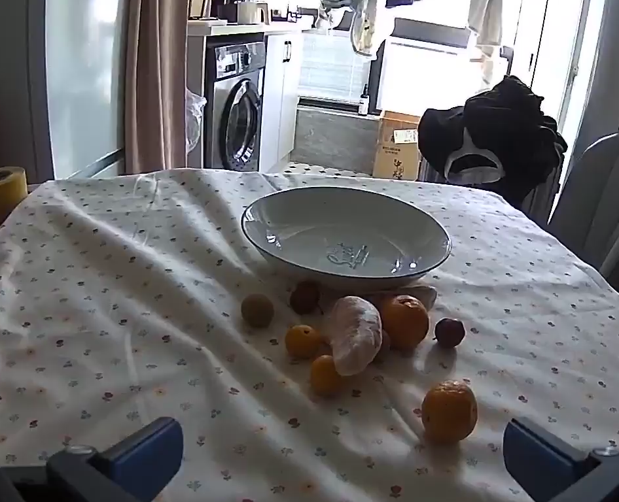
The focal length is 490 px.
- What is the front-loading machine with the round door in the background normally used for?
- It is used for washing clothes.
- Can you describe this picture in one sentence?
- A shallow white bowl and several small fruits, some of them orange, sit on a table with a patterned white cloth, with a washing machine and a bright window area behind.
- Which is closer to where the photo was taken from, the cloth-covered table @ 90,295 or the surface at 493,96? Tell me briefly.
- The cloth-covered table @ 90,295.
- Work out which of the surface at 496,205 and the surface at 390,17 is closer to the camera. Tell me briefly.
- The surface at 496,205, I think.
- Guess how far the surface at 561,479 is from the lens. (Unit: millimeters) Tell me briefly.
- Around 90 mm.
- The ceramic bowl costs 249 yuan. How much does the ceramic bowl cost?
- 249 yuan
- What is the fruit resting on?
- A table with a patterned cloth
